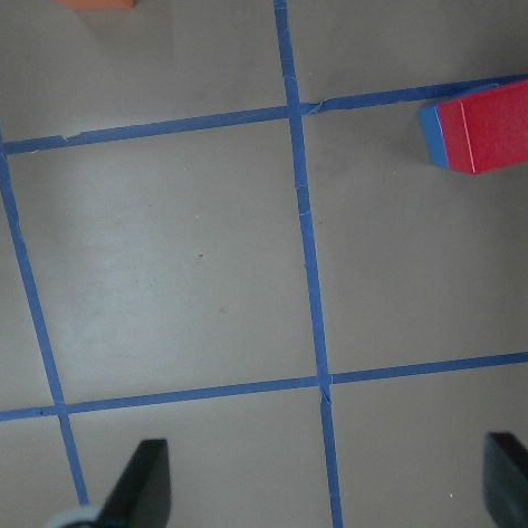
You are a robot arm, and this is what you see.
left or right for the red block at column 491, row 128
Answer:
Easy: right.
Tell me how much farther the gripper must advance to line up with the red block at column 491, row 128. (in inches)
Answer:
Approximately 7.1 inches.
